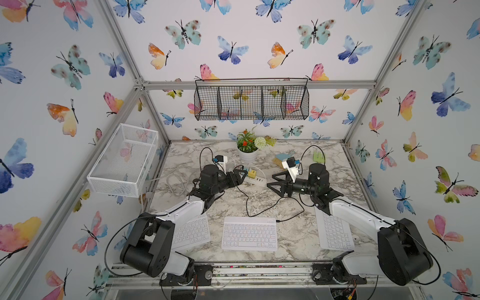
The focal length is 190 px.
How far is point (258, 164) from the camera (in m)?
1.112
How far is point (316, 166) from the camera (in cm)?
67.6
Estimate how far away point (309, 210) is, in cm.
93.3
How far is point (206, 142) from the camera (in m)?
1.234
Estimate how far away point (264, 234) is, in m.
0.857
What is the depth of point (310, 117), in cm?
114.5
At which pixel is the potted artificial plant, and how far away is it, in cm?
(248, 145), 100.6 cm
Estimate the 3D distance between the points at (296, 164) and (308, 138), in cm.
62.2
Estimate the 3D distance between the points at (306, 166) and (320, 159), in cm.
10.8
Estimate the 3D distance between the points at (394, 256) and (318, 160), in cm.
75.3
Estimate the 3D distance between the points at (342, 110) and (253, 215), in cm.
78.5
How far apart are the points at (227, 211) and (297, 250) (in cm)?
36.2
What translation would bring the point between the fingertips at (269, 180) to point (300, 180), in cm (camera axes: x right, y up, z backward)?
11.1, 0.6, 6.2
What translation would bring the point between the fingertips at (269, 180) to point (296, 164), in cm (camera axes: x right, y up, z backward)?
9.4, 6.8, 7.1
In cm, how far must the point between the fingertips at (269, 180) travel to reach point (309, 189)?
16.9
